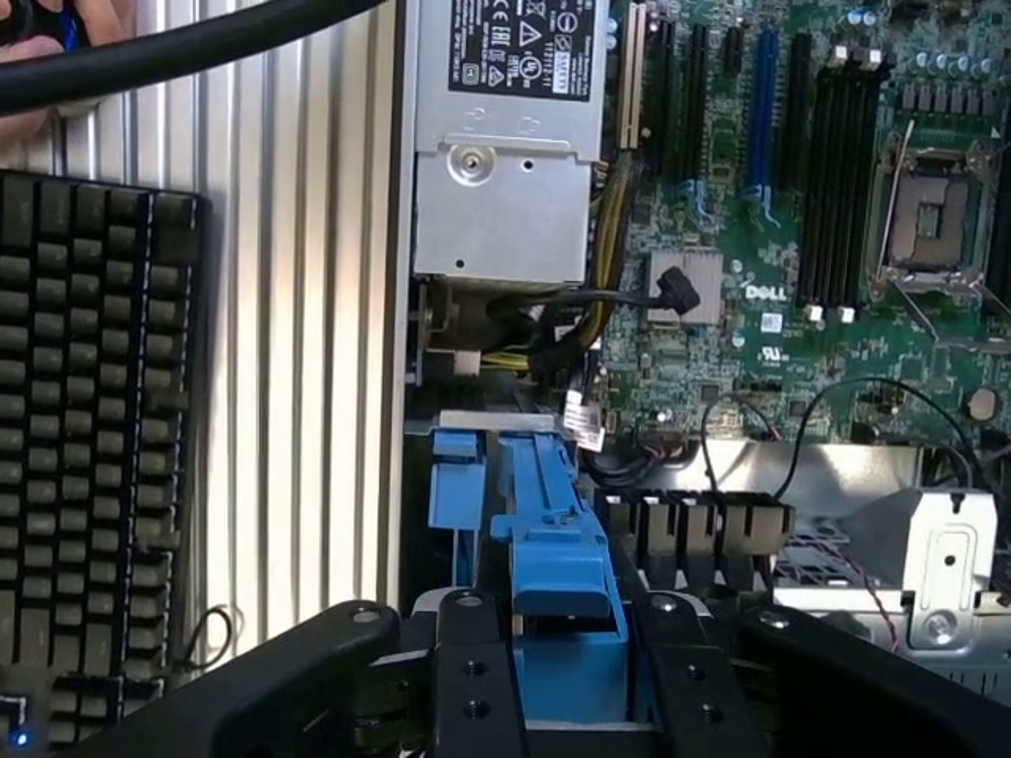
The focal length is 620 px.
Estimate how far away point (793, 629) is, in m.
0.100
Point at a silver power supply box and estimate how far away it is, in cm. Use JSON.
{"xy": [511, 70], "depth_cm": 21.7}
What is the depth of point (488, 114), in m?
0.219
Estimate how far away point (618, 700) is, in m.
0.109
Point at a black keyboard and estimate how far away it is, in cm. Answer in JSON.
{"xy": [100, 259], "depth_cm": 34.3}
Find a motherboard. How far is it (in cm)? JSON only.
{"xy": [826, 188], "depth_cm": 37.6}
